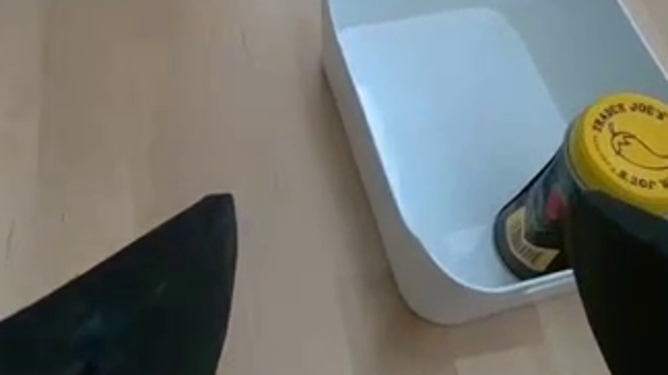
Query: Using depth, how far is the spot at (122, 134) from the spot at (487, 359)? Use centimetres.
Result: It comes to 21.4 centimetres.
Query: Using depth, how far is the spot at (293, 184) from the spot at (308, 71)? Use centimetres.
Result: It comes to 7.2 centimetres.
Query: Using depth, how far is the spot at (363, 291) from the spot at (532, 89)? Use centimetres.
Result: It comes to 15.7 centimetres.
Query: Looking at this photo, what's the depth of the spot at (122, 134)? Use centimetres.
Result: About 35.1 centimetres from the camera.
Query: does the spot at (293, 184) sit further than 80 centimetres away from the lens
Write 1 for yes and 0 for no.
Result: 0
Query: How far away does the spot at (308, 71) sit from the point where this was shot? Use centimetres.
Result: The depth is 38.0 centimetres.
